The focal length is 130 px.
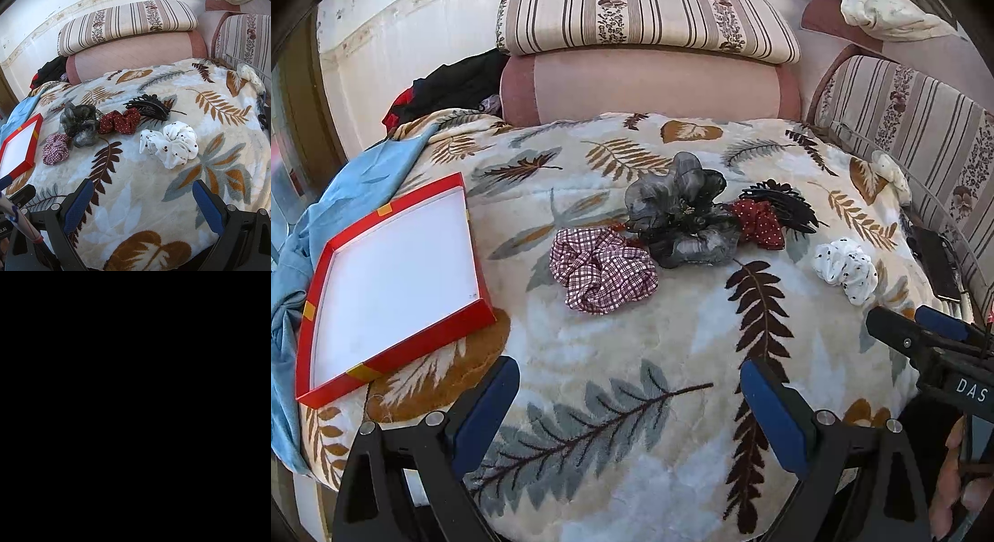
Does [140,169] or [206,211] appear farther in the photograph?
[140,169]

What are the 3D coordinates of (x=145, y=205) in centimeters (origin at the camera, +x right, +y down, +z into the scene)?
(1.2, 9.6, 15.8)

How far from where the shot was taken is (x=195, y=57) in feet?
1.710

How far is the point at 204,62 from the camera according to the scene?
468 mm

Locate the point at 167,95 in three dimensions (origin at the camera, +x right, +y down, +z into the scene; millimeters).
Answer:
(87, -110, 332)

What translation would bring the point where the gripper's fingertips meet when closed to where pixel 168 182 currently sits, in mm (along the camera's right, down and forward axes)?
(39, 22, 45)

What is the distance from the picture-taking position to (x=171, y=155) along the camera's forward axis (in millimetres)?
167

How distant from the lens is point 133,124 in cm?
24.9

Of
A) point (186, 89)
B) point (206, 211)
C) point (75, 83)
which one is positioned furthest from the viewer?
point (75, 83)

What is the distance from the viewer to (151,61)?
565 mm

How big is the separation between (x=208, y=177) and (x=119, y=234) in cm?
15.3

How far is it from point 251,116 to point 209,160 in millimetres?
188

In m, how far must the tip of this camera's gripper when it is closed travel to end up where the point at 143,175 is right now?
0.063

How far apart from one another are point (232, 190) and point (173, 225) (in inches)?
3.85

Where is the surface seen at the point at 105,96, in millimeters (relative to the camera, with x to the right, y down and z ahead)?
(-97, -125, 396)

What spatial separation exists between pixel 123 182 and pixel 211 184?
0.132 metres

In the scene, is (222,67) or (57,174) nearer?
(57,174)

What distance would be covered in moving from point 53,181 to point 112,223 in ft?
0.506

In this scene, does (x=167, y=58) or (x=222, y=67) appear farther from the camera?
(x=167, y=58)

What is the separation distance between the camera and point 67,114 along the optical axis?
0.745ft

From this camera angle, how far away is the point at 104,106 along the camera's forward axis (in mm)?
362

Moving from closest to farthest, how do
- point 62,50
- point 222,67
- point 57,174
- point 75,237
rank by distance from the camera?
1. point 75,237
2. point 57,174
3. point 222,67
4. point 62,50

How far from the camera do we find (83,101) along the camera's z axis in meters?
0.424

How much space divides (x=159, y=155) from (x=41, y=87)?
0.884 m

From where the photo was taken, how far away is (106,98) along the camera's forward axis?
38.4cm

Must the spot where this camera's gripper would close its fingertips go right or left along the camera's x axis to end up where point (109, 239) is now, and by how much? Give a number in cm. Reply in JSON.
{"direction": "left", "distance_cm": 4.9}

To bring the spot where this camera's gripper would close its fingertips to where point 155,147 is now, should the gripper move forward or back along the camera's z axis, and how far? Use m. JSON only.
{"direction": "forward", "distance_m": 0.040}
